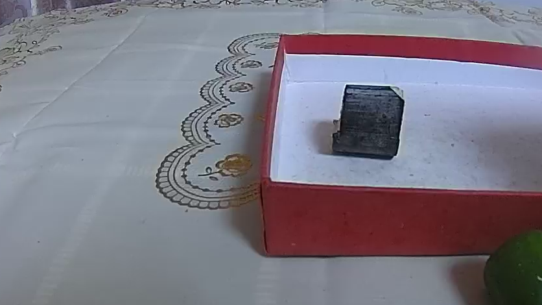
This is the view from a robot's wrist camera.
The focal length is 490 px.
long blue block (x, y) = not in frame
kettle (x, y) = not in the image
